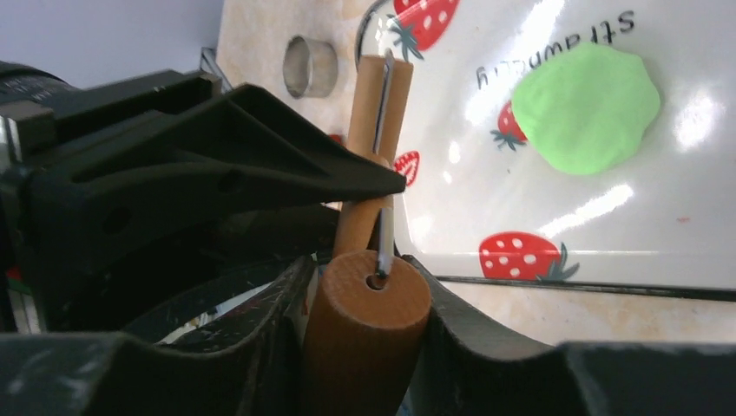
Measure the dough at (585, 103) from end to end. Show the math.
Actual size ≈ 7.9 cm
Opposite edges: (561, 54), (615, 163)
Size in pixels = √((615 − 561)² + (163 − 54)²) = 122 px
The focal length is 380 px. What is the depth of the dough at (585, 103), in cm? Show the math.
Distance from the camera = focal length × actual size ÷ size in pixels = 380 × 7.9 ÷ 122 = 24.6 cm
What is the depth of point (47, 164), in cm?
8.0
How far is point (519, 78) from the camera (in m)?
0.28
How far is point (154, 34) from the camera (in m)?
0.67
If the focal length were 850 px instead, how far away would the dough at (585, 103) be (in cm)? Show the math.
Distance from the camera = focal length × actual size ÷ size in pixels = 850 × 7.9 ÷ 122 = 55.0 cm
